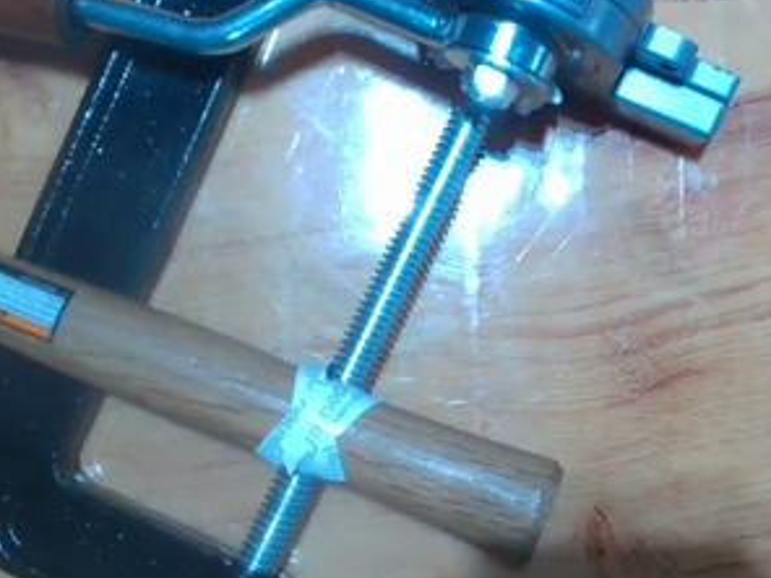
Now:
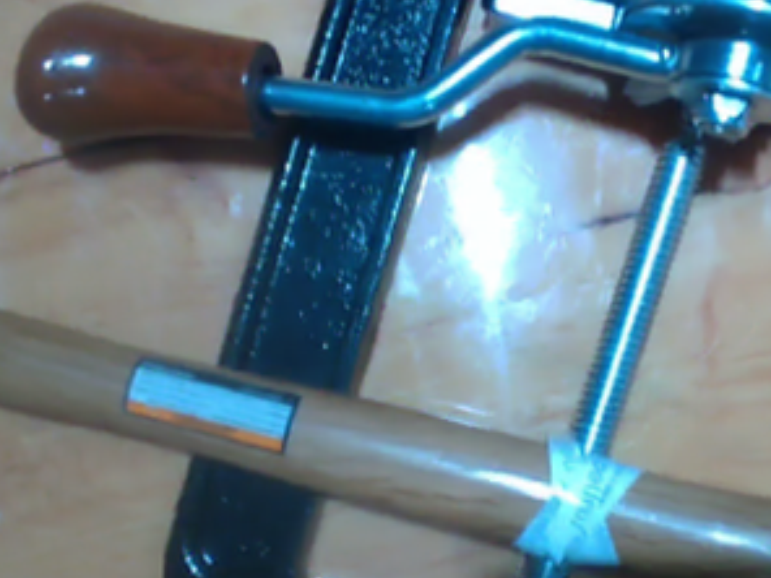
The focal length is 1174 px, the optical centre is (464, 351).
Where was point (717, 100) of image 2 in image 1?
[480, 71]
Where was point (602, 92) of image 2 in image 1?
[413, 53]
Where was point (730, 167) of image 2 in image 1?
[521, 139]
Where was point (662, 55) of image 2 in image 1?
[439, 23]
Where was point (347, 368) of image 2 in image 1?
[136, 274]
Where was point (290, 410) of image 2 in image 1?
[62, 302]
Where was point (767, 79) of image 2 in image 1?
[525, 60]
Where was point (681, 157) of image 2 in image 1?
[466, 122]
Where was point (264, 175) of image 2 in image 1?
[82, 84]
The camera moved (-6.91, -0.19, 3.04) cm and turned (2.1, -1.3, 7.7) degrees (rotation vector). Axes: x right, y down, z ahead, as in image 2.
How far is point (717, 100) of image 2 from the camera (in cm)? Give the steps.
Match in image 1: (480, 71)
Lens distortion: small
With the camera's turn undone = (480, 71) rotated by (-2.1, 1.3, -7.7) degrees = (472, 115)
Disparity in x = 472 − 717 = -245 px
Pixels from centre = 472 − 464 = 8 px
Depth = (focal length × move right − pixels from centre × move ahead) ÷ disparity = (1174 × (-6.91) − 8 × 3.04) ÷ (-245) = (-8112.34 − 24.32) ÷ (-245) = -8136.66 ÷ (-245) = 33.2 cm
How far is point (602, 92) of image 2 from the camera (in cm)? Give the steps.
Match in image 1: (413, 53)
Lens distortion: small
With the camera's turn undone = (413, 53) rotated by (-2.1, 1.3, -7.7) degrees = (404, 106)
Disparity in x = 404 − 602 = -198 px
Pixels from centre = 404 − 464 = -60 px
Depth = (focal length × move right − pixels from centre × move ahead) ÷ disparity = (1174 × (-6.91) − (-60) × 3.04) ÷ (-198) = (-8112.34 − (-182.4)) ÷ (-198) = -7929.94 ÷ (-198) = 40.1 cm
